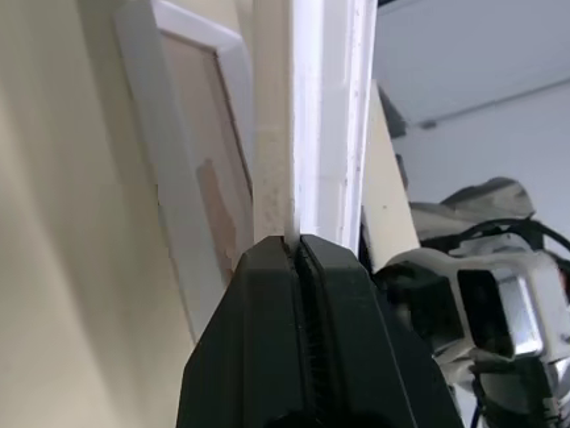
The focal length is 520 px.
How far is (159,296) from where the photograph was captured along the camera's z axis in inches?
8.20

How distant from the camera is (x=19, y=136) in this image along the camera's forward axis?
0.163 meters

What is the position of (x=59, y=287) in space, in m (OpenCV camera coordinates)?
(-0.074, 0.024, 0.165)

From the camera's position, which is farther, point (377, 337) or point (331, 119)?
point (331, 119)

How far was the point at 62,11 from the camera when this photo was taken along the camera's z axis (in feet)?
0.644

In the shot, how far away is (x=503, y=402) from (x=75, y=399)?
0.288 m

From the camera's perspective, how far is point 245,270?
78 mm

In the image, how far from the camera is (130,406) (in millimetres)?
181

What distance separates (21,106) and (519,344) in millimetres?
218

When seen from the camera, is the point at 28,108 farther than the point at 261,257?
Yes

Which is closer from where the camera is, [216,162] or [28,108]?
[28,108]

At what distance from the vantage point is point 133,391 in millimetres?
184

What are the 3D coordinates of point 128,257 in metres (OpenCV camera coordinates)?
(-0.061, 0.017, 0.198)

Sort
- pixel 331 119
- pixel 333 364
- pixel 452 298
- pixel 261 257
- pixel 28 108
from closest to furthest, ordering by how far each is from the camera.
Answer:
pixel 333 364 < pixel 261 257 < pixel 331 119 < pixel 28 108 < pixel 452 298

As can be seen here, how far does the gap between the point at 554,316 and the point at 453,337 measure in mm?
50

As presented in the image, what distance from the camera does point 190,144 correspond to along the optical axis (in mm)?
246

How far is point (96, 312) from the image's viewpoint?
0.177m

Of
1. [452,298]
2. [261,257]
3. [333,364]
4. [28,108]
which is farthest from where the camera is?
[452,298]

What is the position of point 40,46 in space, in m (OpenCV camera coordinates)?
(-0.089, -0.061, 0.181)

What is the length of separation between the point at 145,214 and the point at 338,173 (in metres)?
0.116

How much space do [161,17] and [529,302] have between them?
20.8 centimetres

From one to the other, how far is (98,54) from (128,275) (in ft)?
0.306

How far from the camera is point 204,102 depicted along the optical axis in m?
0.277
